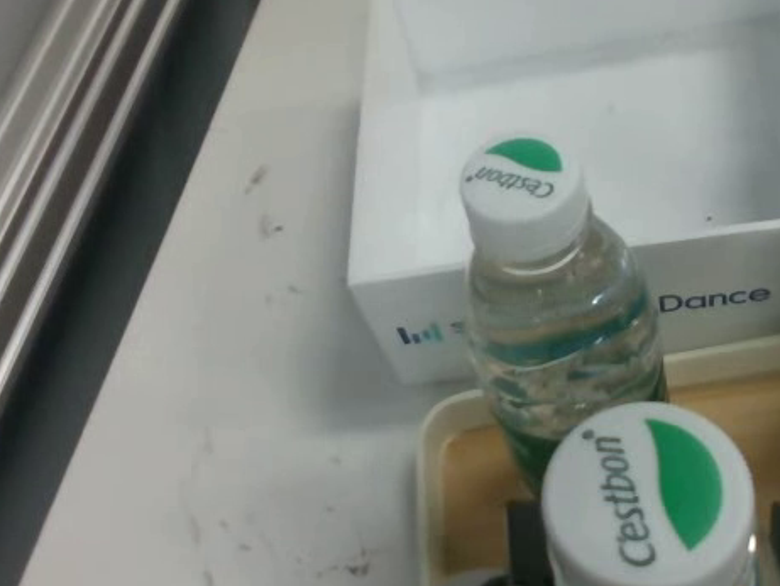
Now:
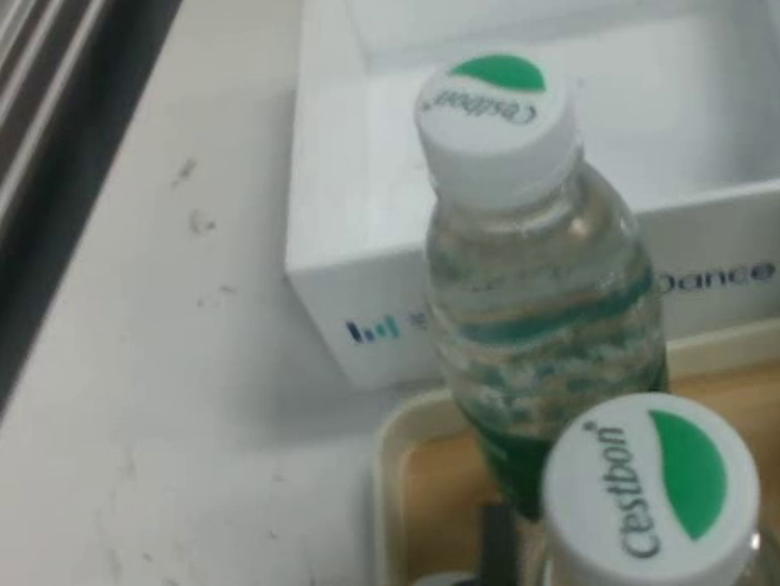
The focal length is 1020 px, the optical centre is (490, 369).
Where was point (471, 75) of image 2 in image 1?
[504, 155]
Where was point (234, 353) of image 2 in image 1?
[297, 346]
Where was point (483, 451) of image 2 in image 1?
[508, 445]
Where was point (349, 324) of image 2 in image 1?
[399, 329]
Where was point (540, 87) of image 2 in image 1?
[558, 167]
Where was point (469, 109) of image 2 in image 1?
[501, 182]
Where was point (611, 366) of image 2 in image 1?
[613, 380]
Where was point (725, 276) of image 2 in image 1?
[726, 298]
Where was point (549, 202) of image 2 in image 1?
[563, 252]
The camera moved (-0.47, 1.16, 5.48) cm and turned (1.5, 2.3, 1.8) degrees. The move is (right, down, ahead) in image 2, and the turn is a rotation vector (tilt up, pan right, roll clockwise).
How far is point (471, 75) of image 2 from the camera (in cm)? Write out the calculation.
Match in image 1: (504, 155)
Lens distortion: small
Corrected for the turn = (504, 155) rotated by (-1.5, -2.3, -1.8) degrees = (457, 183)
Shift in y = 183 - 75 = 108 px
Pixels from centre = 183 - 369 = -186 px
Depth = (focal length * move down - pixels from centre * move ahead) / shift = (1020 * 1.16 - (-186) * 5.48) / 108 = (1183.2 - (-1019.28)) / 108 = 2202.48 / 108 = 20.4 cm
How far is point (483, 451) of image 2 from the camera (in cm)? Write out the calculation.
Match in image 1: (508, 445)
Lens distortion: small
Corrected for the turn = (508, 445) rotated by (-1.5, -2.3, -1.8) degrees = (470, 472)
Shift in y = 472 - 451 = 21 px
Pixels from centre = 472 - 369 = 103 px
Depth = (focal length * move down - pixels from centre * move ahead) / shift = (1020 * 1.16 - 103 * 5.48) / 21 = (1183.2 - 564.44) / 21 = 618.76 / 21 = 29.5 cm
